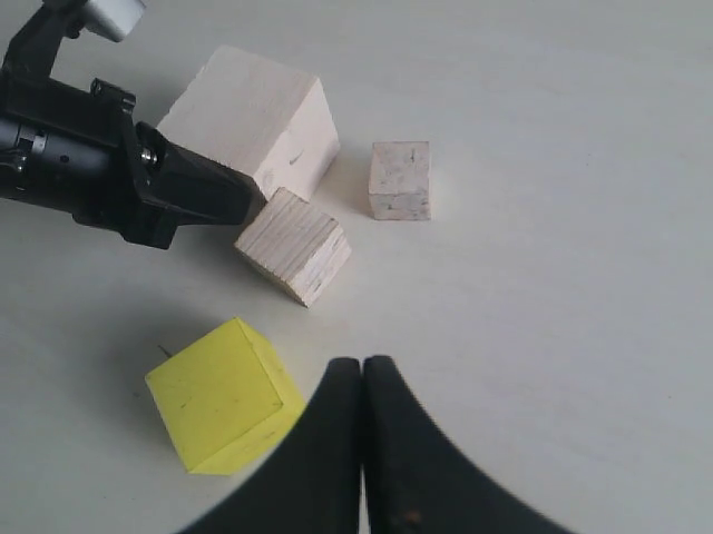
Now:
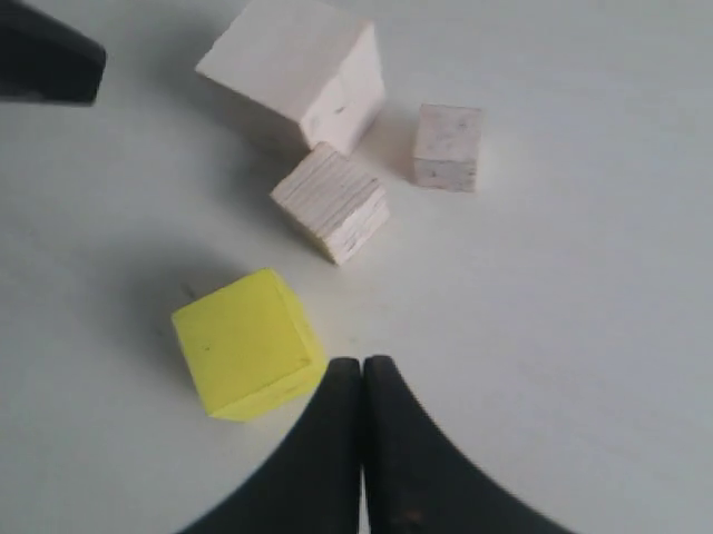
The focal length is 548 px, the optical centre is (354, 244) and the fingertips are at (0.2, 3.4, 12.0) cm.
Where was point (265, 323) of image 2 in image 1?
[237, 372]
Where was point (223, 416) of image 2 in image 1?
[202, 472]
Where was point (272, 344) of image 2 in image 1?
[245, 392]
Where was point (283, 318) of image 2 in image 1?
[254, 365]
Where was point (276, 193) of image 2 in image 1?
[240, 242]
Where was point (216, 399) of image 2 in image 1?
[194, 455]
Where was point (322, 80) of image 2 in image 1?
[273, 135]
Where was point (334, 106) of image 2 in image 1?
[288, 157]
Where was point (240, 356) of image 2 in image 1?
[214, 408]
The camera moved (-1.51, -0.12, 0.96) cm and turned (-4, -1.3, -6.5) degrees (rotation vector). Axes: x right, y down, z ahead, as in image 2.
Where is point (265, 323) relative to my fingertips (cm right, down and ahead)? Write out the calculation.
In image 1: (237, 372)
Lens distortion: small
Corrected for the turn = (237, 372) rotated by (4, 1.3, 6.5) degrees = (240, 319)
Shift in x = 240 - 265 = -25 px
Pixels from centre = 240 - 354 = -114 px
Depth = (focal length · move right - pixels from centre · move ahead) / shift = (548 · (-1.51) - (-114) · 0.96) / (-25) = (-827.48 - (-109.44)) / (-25) = -718.04 / (-25) = 28.7 cm
Right of the camera = (x - centre x) · depth / focal length = (265 - 354) · 28.7 / 548 = -4.7 cm
Down from the camera = (y - centre y) · depth / focal length = (323 - 244) · 28.7 / 548 = 4.1 cm
Offset = (right, down, depth) - fingertips = (-4.7, 4.1, 28.7) - (0.2, 3.4, 12.0) = (-4.9, 0.7, 16.7) cm
Between the fingers? no
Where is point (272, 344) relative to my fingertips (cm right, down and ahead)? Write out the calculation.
In image 1: (245, 392)
Lens distortion: small
Corrected for the turn = (245, 392) rotated by (4, 1.3, 6.5) degrees = (246, 339)
Shift in x = 246 - 272 = -26 px
Pixels from centre = 246 - 354 = -108 px
Depth = (focal length · move right - pixels from centre · move ahead) / shift = (548 · (-1.51) - (-108) · 0.96) / (-26) = (-827.48 - (-103.68)) / (-26) = -723.8 / (-26) = 27.8 cm
Right of the camera = (x - centre x) · depth / focal length = (272 - 354) · 27.8 / 548 = -4.2 cm
Down from the camera = (y - centre y) · depth / focal length = (344 - 244) · 27.8 / 548 = 5.1 cm
Offset = (right, down, depth) - fingertips = (-4.2, 5.1, 27.8) - (0.2, 3.4, 12.0) = (-4.4, 1.7, 15.8) cm
Between the fingers? no
